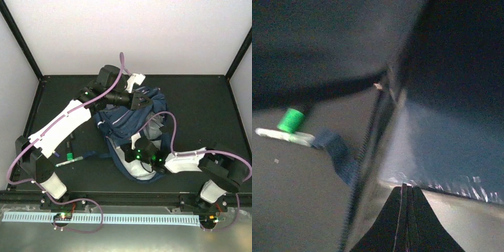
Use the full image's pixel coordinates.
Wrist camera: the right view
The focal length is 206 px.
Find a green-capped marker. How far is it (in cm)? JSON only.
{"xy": [291, 119], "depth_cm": 30.5}
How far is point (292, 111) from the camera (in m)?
0.313
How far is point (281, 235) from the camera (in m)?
0.215
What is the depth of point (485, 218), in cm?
14.2
